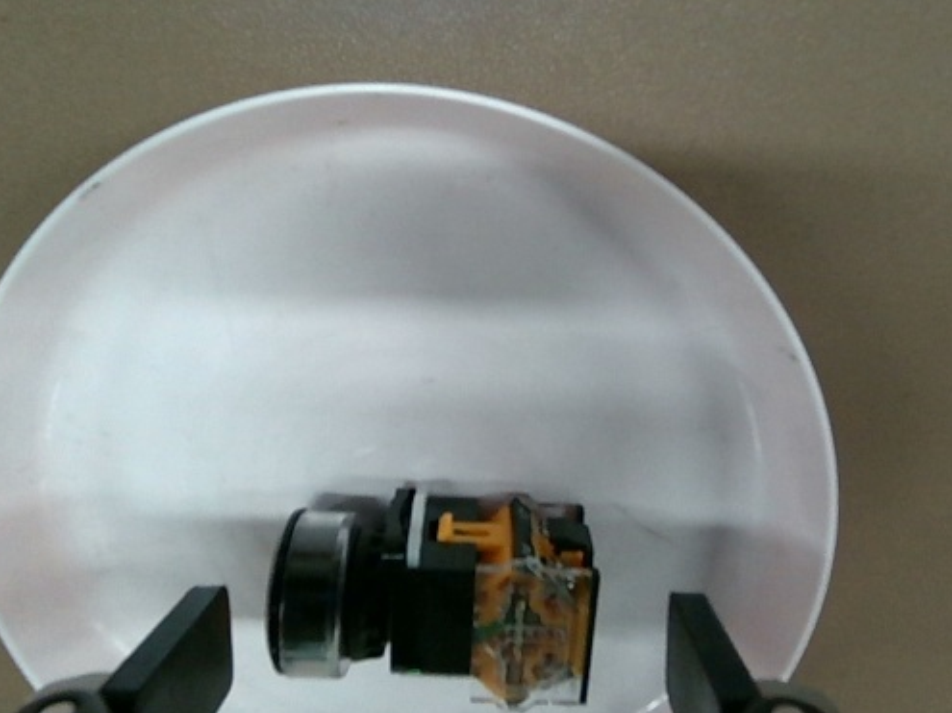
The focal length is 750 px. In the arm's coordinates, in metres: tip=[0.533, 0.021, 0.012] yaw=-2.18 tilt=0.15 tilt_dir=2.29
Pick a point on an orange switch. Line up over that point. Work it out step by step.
Orange switch: pixel (445, 606)
Where the gripper would land: (455, 610)
Gap right in the picture ≈ -0.001 m
Gap up in the picture ≈ 0.010 m
Picture right, in the arm's axes = (cos(yaw), sin(yaw)) = (cos(-2.18), sin(-2.18)) = (-0.572, -0.820)
Picture up, in the arm's axes = (-sin(yaw), cos(yaw)) = (0.820, -0.572)
Move = gap right · picture right + gap up · picture up = -0.001 · (-0.572, -0.820) + 0.010 · (0.820, -0.572) = (0.009, -0.005) m
Goal = tip + move = (0.533, 0.021) + (0.009, -0.005) = (0.542, 0.016) m
Length of the move = √(0.009² + (-0.005)²) = 0.010 m
Lined up already (within 0.02 m)? 0.010 < 0.02, so yes
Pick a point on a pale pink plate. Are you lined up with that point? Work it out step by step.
Pale pink plate: pixel (387, 260)
Where the gripper would land: (455, 610)
Gap right in the picture ≈ -0.013 m
Gap up in the picture ≈ 0.076 m
Picture right, in the arm's axes = (cos(yaw), sin(yaw)) = (cos(-2.18), sin(-2.18)) = (-0.572, -0.820)
Picture up, in the arm's axes = (-sin(yaw), cos(yaw)) = (0.820, -0.572)
Move = gap right · picture right + gap up · picture up = -0.013 · (-0.572, -0.820) + 0.076 · (0.820, -0.572) = (0.070, -0.033) m
Goal = tip + move = (0.533, 0.021) + (0.070, -0.033) = (0.603, -0.012) m
Length of the move = √(0.070² + (-0.033)²) = 0.077 m
Lined up (within 0.02 m)? 0.077 ≥ 0.02, so no
